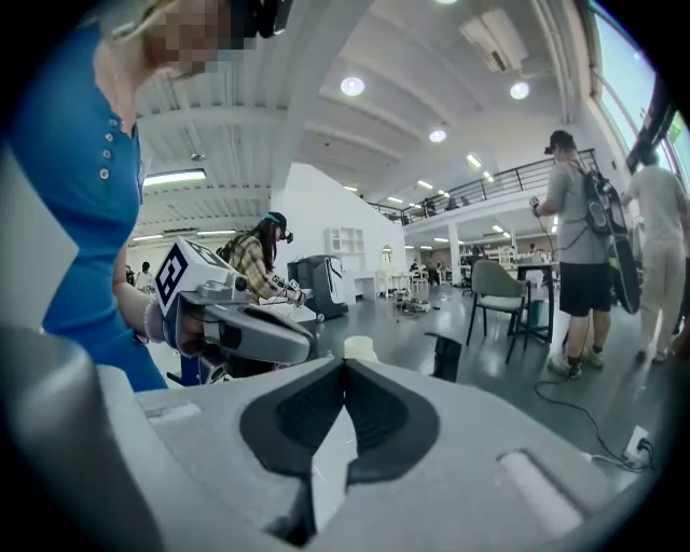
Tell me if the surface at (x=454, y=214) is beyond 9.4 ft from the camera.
yes
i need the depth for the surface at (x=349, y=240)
13.5 ft
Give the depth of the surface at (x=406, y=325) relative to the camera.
6.9 ft
